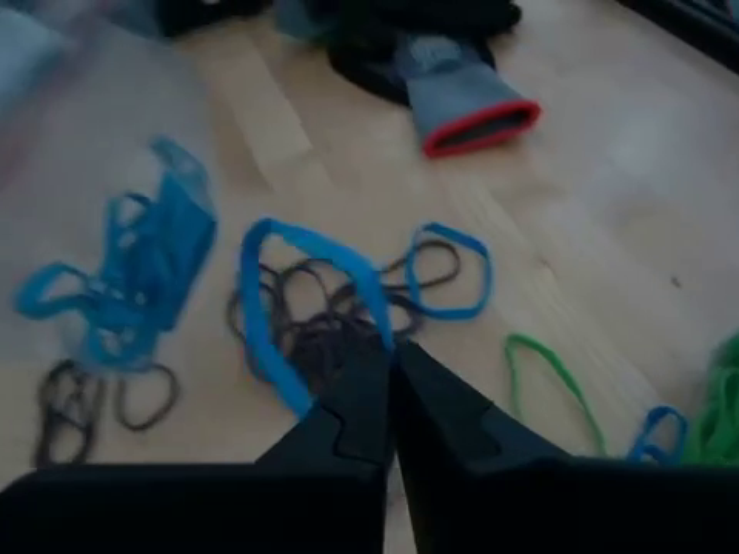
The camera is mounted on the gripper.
If you measured from the camera, would the surface at column 325, row 434 or the surface at column 265, row 288 be closer?
Answer: surface at column 325, row 434
Distance from camera: which is greater, the surface at column 140, row 65 or the surface at column 91, row 206?
Answer: surface at column 140, row 65
Say which is nearer to the lens: the surface at column 5, row 414 or the surface at column 450, row 137.
Answer: surface at column 5, row 414
For this image, determine the depth of the surface at column 173, row 353. In centimetres, please.
Answer: 28.2
What is the true 3D distance from the surface at column 91, row 206 to the surface at column 265, row 288, in centimetres?
Answer: 16.3
